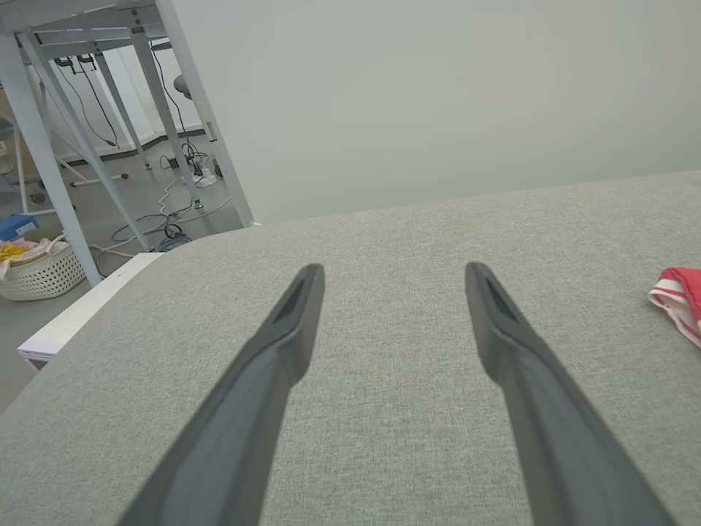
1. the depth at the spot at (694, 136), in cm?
about 56.1 cm
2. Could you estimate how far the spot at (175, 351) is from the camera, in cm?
about 30.8 cm
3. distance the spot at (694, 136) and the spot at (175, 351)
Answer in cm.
about 85.7 cm
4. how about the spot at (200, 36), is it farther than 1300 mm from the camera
nope
